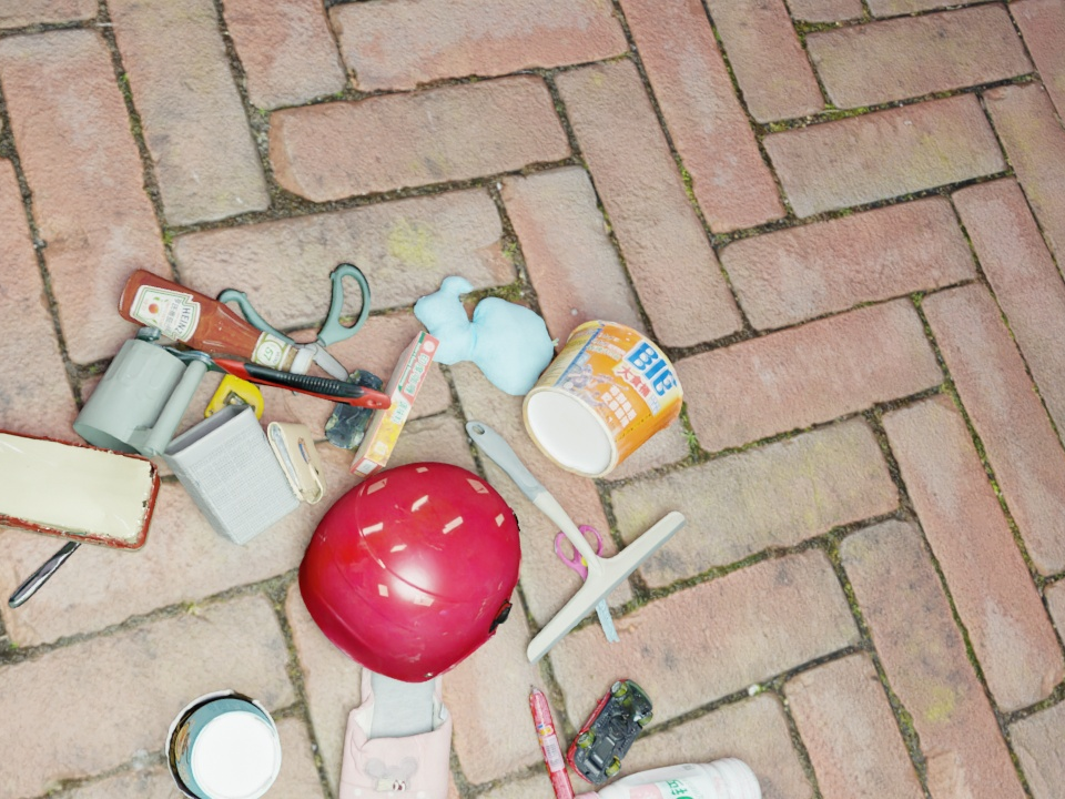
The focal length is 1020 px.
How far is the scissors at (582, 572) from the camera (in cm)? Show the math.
Edge pixels: (556, 534), (619, 639)
Actual size parallel to the image plane: about 13.6 cm
Apparent size = sqrt((619 - 556)^2 + (639 - 534)^2) = 122 px
Distance = focal length * actual size / apparent size = 1020 * 13.6 / 122 = 113.7 cm
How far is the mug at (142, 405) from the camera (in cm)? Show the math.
Edge pixels: (168, 346), (114, 450)
Actual size parallel to the image plane: about 11.6 cm
Apparent size = sqrt((168 - 114)^2 + (450 - 346)^2) = 117 px
Distance = focal length * actual size / apparent size = 1020 * 11.6 / 117 = 101.1 cm
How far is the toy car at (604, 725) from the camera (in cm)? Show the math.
Edge pixels: (641, 687), (581, 777)
Actual size parallel to the image plane: about 11.4 cm
Apparent size = sqrt((641 - 581)^2 + (777 - 687)^2) = 108 px
Distance = focal length * actual size / apparent size = 1020 * 11.4 / 108 = 107.7 cm
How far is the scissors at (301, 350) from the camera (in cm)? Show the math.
Edge pixels: (216, 298), (371, 298)
Actual size parallel to the image plane: about 17.1 cm
Apparent size = 371 - 216 = 155 px
Distance = focal length * actual size / apparent size = 1020 * 17.1 / 155 = 112.5 cm
